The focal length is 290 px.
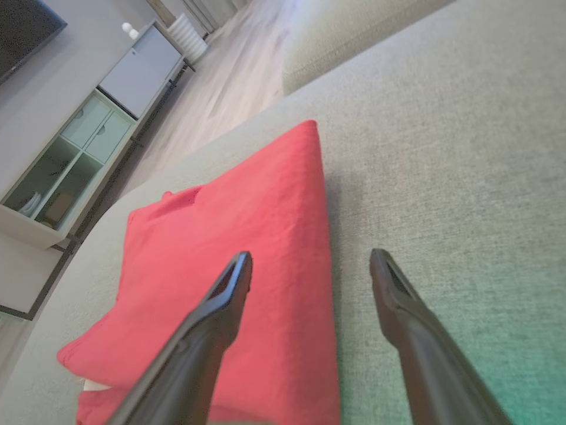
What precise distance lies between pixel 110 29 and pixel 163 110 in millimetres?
792

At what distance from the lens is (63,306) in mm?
397

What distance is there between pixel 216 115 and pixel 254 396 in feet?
5.882

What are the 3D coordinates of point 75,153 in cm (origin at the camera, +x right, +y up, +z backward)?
(-131.1, 37.2, -194.1)

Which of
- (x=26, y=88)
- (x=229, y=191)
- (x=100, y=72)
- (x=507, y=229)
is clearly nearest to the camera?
(x=507, y=229)

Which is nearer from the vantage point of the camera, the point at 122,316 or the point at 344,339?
the point at 344,339

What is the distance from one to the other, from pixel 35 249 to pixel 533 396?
8.140ft

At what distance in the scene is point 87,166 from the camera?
2.007 metres

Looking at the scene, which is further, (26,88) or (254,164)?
(26,88)

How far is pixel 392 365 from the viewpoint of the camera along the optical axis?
10.5cm

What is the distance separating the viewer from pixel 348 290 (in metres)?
0.134

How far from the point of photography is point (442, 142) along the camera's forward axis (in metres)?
0.147

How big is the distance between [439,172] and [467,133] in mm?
26

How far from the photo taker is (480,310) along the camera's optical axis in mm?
97

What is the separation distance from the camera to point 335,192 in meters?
0.175

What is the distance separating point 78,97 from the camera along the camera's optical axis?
2331 mm

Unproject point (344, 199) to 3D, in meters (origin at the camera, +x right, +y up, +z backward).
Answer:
(0.035, 0.007, -0.167)

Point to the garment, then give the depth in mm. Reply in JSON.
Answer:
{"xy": [223, 248], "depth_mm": 147}
